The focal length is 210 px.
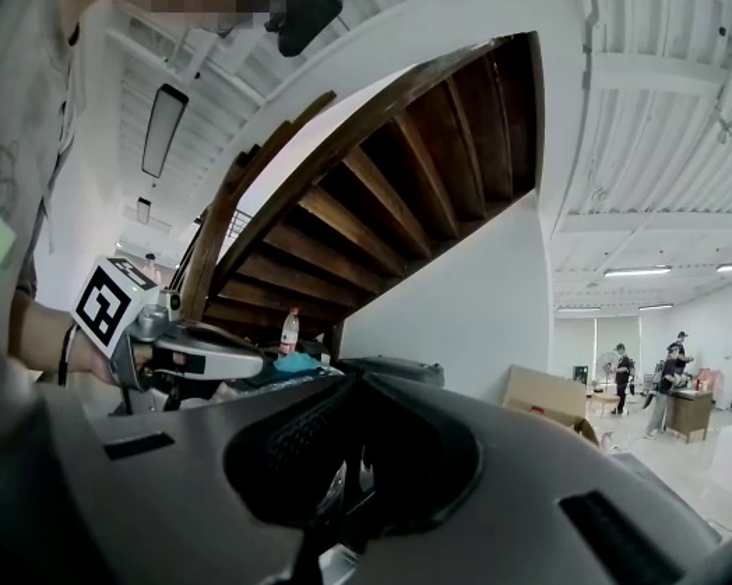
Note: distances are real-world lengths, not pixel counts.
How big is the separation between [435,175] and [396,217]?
1.115 ft

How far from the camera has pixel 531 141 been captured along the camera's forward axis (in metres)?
0.987

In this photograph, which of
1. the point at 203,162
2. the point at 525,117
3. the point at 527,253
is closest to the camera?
the point at 525,117

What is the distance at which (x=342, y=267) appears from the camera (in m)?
1.501

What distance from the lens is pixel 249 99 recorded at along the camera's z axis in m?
1.016

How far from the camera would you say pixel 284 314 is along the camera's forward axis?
1.872 meters

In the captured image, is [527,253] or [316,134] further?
[527,253]

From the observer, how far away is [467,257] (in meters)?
1.612

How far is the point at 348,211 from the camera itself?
1.156 metres

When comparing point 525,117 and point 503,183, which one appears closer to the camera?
point 525,117

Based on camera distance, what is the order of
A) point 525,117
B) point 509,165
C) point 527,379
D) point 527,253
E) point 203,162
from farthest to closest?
point 203,162, point 527,253, point 527,379, point 509,165, point 525,117

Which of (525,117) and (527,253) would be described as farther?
(527,253)

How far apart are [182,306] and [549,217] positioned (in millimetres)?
2878

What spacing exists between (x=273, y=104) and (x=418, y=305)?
176.9cm

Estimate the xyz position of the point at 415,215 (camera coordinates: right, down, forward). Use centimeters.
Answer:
(35.2, -53.9, 140.6)

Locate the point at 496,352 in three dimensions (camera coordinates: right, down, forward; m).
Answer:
(0.965, 0.459, 1.415)

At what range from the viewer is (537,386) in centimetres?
114.6

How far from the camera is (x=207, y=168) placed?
173.7cm

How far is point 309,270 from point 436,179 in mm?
1072

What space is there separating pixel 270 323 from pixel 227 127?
1.735 metres

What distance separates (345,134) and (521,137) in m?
1.190

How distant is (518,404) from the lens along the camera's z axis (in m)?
1.120

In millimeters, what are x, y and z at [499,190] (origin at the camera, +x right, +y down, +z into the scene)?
(1037, -768, 1361)
